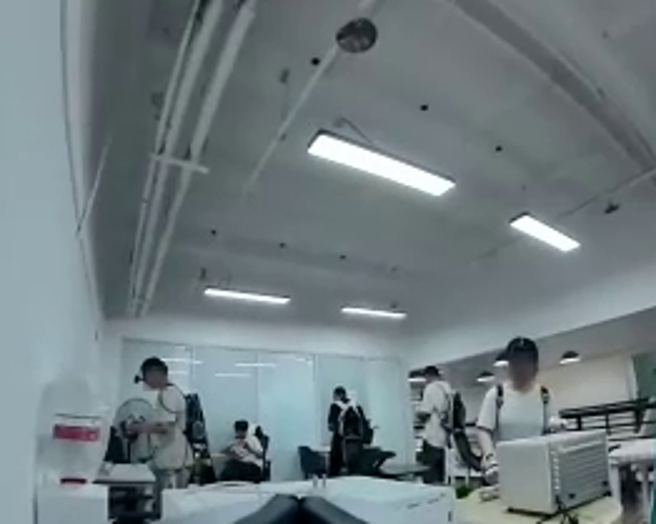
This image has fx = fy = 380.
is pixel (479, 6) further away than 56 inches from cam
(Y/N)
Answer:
Y
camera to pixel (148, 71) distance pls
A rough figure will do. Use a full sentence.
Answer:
The distance from the camera to pixel (148, 71) is 2.53 meters.
